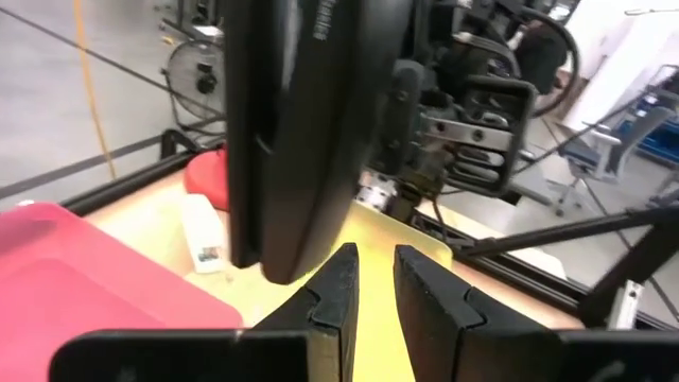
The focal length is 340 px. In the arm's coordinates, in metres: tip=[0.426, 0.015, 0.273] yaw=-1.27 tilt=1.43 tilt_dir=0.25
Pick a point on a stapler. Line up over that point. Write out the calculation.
Stapler: pixel (308, 126)
Spot straight below the gripper: below the image
Error right in the image ≈ -0.032 m
Error up in the image ≈ 0.027 m
Image right, in the arm's axes = (cos(yaw), sin(yaw)) = (cos(-1.27), sin(-1.27)) = (0.296, -0.955)
Image up, in the arm's axes = (-sin(yaw), cos(yaw)) = (0.955, 0.296)
Move = error right × image right + error up × image up = -0.032 × (0.296, -0.955) + 0.027 × (0.955, 0.296) = (0.016, 0.039) m
New position = tip + move = (0.426, 0.015) + (0.016, 0.039) = (0.442, 0.054) m
Distance to move = √(0.016² + 0.039²) = 0.042 m
Already lined up (within 0.02 m)? 0.042 ≥ 0.02, so no
